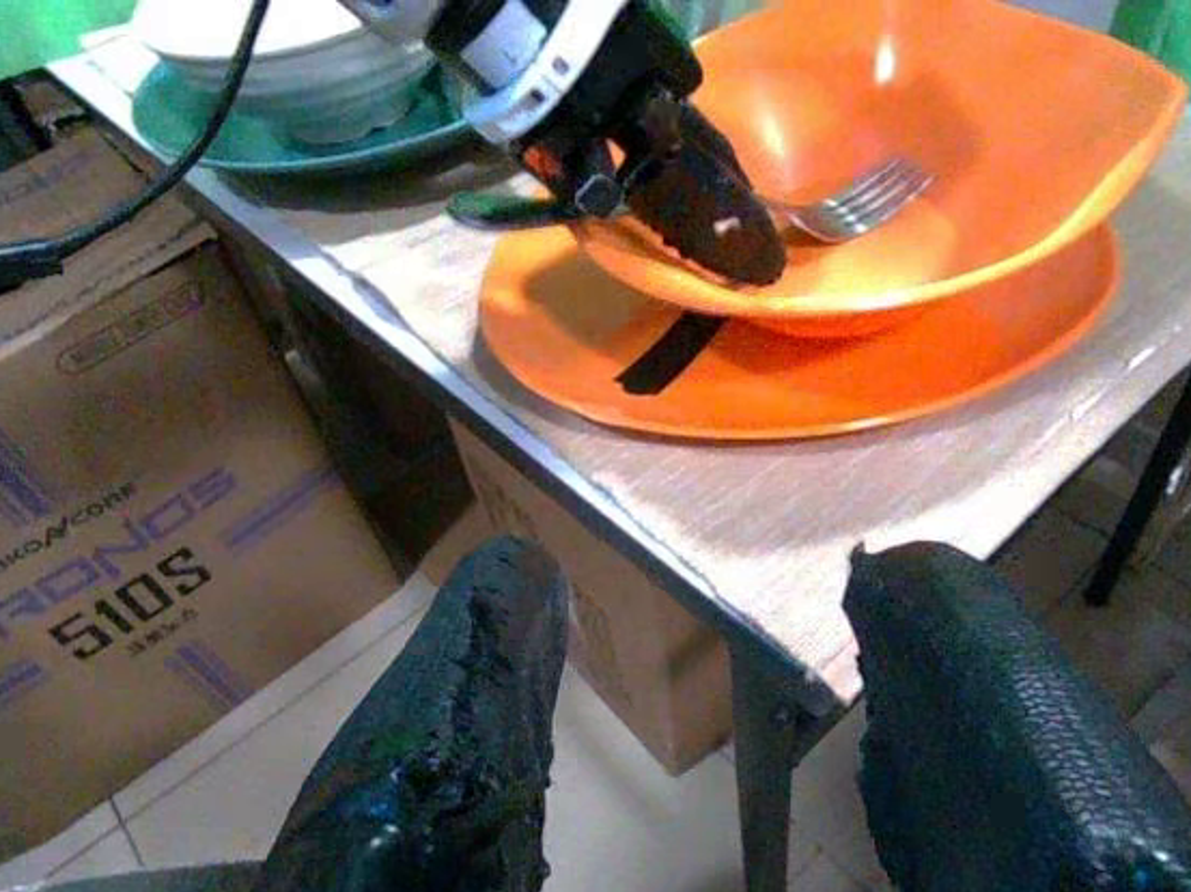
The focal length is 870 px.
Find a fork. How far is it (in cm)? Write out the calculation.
Pixel: (877, 194)
Opposite edges: (793, 224), (932, 179)
Size in the image = √((932 - 793)² + (224 - 179)²) = 146 px
Actual size ≈ 5.4 cm
Depth = focal length · actual size / size in the image = 870 · 5.4 / 146 = 32.2 cm
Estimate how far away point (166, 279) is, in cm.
68.7
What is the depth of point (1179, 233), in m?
0.305
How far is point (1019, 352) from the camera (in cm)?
26.0
